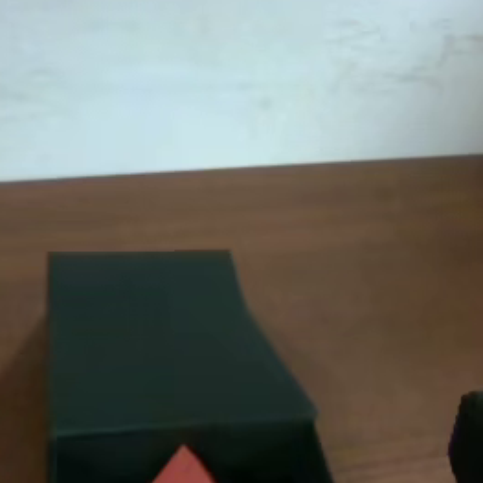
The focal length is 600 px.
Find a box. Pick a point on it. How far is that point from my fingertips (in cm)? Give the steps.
Where the fingertips would meet: pixel (169, 427), depth: about 9.5 cm
Box: pixel (168, 373), depth: about 48.9 cm
Ahead = object depth - fingertip depth = 48.9 - 9.5 = 39.4 cm
Right of the fingertips: about -0.5 cm
Down from the fingertips: about 9.5 cm
Straight-line distance = sqrt(ahead^2 + right^2 + down^2) = sqrt(39.4^2 + (-0.5)^2 + 9.5^2) = 40.5 cm
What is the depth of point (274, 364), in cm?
50.9
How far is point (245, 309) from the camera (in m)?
0.608
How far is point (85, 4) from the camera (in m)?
0.587
